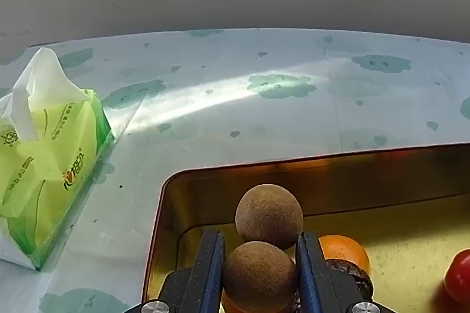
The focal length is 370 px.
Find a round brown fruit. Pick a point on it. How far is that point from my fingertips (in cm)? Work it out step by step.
Where the fingertips would meet: pixel (258, 241), depth: about 13.1 cm
Round brown fruit: pixel (268, 211), depth: about 12.0 cm
Forward = object depth - fingertip depth = 12.0 - 13.1 = -1.1 cm
Right of the fingertips: about 0.3 cm
Down from the fingertips: about -1.3 cm
Total distance = sqrt(forward^2 + right^2 + down^2) = sqrt((-1.1)^2 + 0.3^2 + (-1.3)^2) = 1.7 cm
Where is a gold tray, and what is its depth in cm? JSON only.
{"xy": [416, 205], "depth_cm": 22.5}
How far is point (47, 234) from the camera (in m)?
0.203
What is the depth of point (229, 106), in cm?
32.9
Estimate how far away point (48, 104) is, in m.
0.213
